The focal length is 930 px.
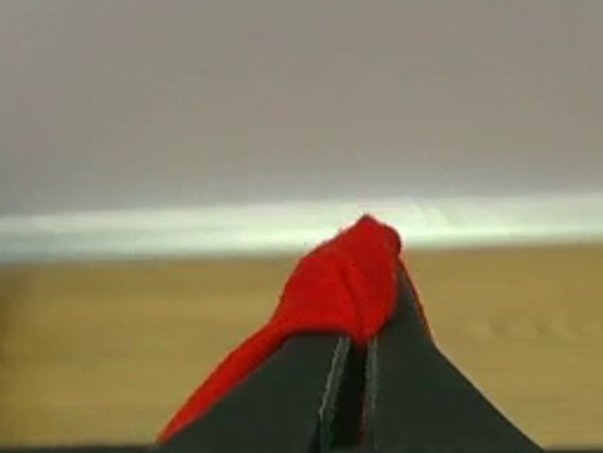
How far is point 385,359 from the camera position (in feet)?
0.342

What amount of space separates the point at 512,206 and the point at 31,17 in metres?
0.340

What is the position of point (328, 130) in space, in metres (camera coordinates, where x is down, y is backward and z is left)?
(-0.064, -0.616, -0.019)

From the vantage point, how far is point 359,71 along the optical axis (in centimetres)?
55.8

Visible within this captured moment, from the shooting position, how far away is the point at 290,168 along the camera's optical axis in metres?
0.665

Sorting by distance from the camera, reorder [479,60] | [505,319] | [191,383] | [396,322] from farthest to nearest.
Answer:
1. [191,383]
2. [505,319]
3. [479,60]
4. [396,322]

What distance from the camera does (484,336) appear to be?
622 millimetres

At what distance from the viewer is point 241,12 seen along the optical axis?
0.531 metres

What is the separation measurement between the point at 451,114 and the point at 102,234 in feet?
1.114

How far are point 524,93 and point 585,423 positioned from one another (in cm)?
20.8

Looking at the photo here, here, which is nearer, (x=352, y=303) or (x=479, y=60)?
(x=352, y=303)

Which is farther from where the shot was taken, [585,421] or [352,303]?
[585,421]

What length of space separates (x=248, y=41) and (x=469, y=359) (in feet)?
0.835

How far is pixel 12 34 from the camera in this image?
58.9 cm

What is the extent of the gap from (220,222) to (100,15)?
0.227 m

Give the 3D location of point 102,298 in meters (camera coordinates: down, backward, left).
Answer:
(0.056, -0.757, 0.155)

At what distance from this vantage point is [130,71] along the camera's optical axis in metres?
0.601

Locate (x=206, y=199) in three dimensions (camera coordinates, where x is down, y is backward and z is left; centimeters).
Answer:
(-2.2, -72.3, 7.1)

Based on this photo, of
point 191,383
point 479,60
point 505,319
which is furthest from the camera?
point 191,383

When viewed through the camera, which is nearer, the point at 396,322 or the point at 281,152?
the point at 396,322

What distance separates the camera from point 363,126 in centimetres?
60.3

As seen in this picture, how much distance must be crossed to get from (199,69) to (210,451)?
52.1 cm

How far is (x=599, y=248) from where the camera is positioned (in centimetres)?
62.4
